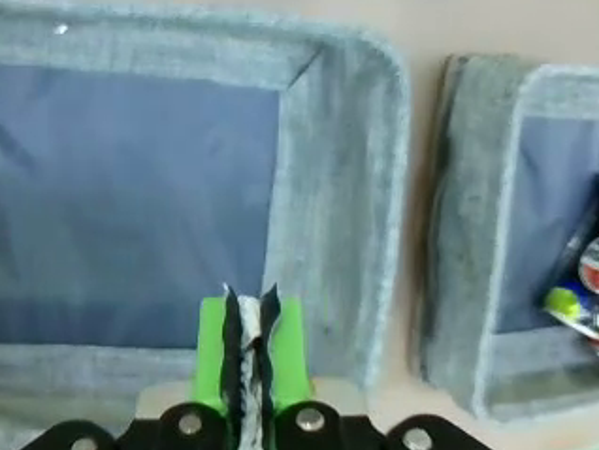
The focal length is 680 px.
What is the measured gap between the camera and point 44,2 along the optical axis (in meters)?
0.264

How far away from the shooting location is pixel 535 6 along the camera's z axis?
1.451ft

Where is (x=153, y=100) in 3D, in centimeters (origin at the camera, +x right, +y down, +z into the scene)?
(-8.0, -6.8, 36.6)

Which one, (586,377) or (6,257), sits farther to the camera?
(586,377)

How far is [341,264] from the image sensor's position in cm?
39.4

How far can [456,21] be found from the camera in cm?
42.4

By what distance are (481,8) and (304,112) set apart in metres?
0.147

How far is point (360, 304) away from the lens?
1.177 ft

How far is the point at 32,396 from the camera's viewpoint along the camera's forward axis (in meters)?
0.368

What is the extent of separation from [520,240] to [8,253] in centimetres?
33.6

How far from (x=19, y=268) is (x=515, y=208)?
323 mm

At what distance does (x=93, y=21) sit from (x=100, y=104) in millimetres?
59

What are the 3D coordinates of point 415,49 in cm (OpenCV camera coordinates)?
(7.5, -10.9, 41.8)

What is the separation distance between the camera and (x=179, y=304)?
0.396m

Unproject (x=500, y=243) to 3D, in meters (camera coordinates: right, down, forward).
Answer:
(0.111, 0.011, 0.365)

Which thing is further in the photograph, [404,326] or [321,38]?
[404,326]

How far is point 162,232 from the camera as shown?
383 millimetres

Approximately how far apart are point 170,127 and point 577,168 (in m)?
0.293

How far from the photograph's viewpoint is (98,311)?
1.249ft

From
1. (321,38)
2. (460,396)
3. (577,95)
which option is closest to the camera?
(321,38)

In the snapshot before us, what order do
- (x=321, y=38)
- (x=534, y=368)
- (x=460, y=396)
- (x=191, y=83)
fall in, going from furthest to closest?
(x=534, y=368) > (x=460, y=396) > (x=191, y=83) > (x=321, y=38)

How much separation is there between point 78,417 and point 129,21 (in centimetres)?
21.7

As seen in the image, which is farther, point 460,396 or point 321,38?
point 460,396
